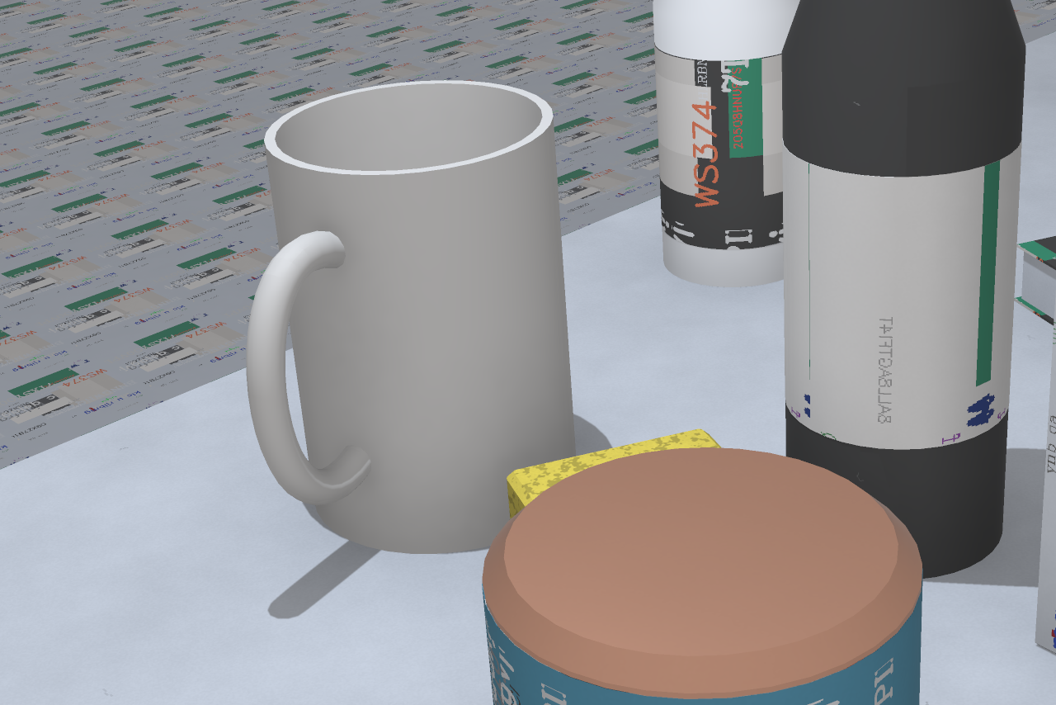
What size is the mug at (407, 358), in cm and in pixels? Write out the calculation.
Real size ≈ 13.8 cm
Edge pixels: (389, 84), (420, 553)
Size in pixels = √((420 − 389)² + (553 − 84)²) = 470 px
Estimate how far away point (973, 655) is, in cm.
45.8
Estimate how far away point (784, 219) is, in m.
0.478
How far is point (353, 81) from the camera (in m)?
3.433
